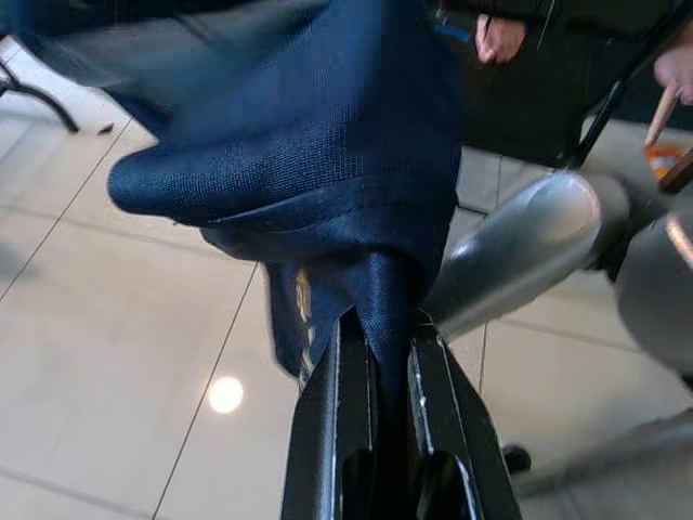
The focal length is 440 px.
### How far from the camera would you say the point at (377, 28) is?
11.1 cm

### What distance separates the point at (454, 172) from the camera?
11.1 cm

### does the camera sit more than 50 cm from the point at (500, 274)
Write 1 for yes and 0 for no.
0

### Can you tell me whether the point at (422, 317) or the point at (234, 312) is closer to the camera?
the point at (422, 317)

